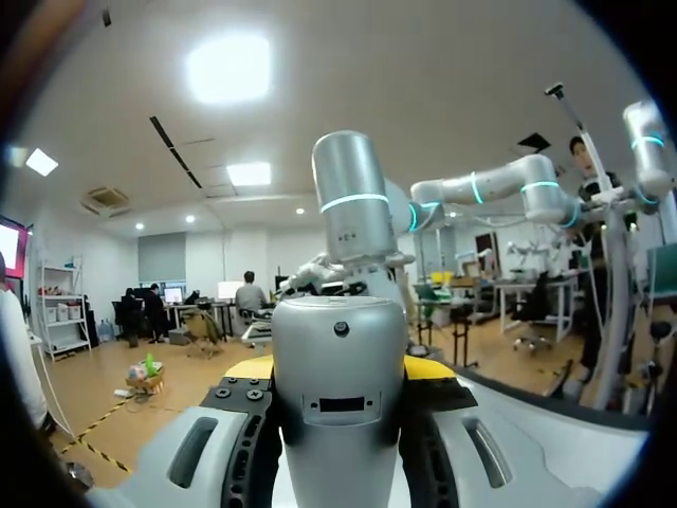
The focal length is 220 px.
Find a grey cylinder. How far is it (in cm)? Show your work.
Position in the image: (346, 168)
Edges: (318, 202), (384, 190)
Size in pixels = √((384 - 318)² + (202 - 190)²) = 67 px
True size ≈ 9.0 cm
Depth = focal length × true size / size in pixels = 220 × 9.0 / 67 = 29.6 cm
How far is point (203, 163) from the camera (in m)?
2.267
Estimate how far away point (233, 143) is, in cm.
205.9
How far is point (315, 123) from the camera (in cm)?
201.0
